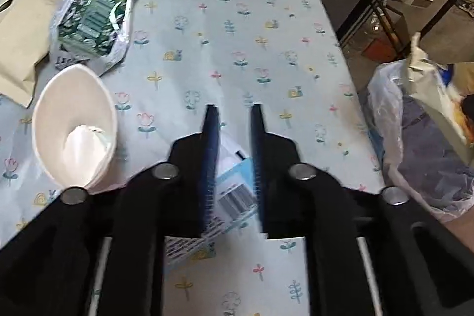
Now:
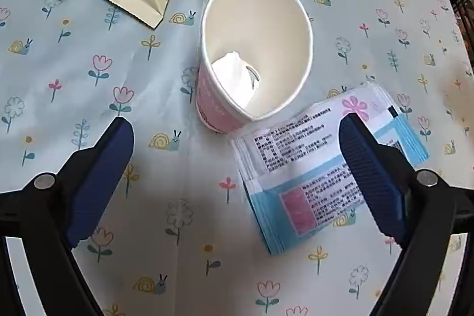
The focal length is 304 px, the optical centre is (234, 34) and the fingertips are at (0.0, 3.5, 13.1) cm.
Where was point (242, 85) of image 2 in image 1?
[93, 151]
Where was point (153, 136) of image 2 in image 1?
[35, 195]
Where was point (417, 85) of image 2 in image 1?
[278, 121]
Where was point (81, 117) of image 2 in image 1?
out of view
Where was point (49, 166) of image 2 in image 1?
out of view
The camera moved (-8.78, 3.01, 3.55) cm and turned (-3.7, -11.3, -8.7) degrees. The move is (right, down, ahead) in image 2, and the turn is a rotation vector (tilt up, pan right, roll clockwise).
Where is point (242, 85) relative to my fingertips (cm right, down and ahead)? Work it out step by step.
Same point in image 1: (93, 151)
Lens distortion: too large to triangulate
Depth ≈ 18.6 cm
Right of the camera = (x - centre x) × depth / focal length = (242 - 234) × 18.6 / 304 = 0.5 cm
Down from the camera = (y - centre y) × depth / focal length = (85 - 34) × 18.6 / 304 = 3.1 cm
From the fingertips = (right, down, depth) - fingertips = (0.5, 3.1, 18.6) - (0.0, 3.5, 13.1) = (0.5, -0.4, 5.5) cm
Would closing now pinch that exact spot? no
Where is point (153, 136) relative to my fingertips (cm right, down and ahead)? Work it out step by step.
Same point in image 1: (35, 195)
Lens distortion: too large to triangulate
Depth ≈ 18.5 cm
Right of the camera ≈ -5.3 cm
Down from the camera ≈ 6.6 cm
From the fingertips = (right, down, depth) - fingertips = (-5.3, 6.6, 18.5) - (0.0, 3.5, 13.1) = (-5.3, 3.1, 5.4) cm
Would closing now pinch that exact spot? no
